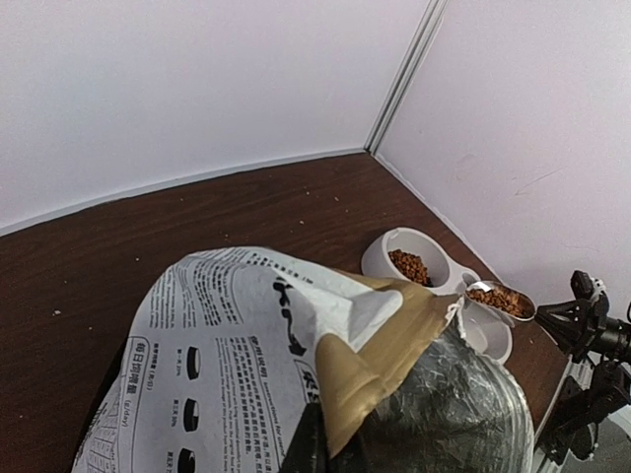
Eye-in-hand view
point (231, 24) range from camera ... 16 in.
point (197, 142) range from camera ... 21 in.
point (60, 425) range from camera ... 10 in.
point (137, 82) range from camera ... 15 in.
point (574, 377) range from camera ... 20 in.
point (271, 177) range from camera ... 25 in.
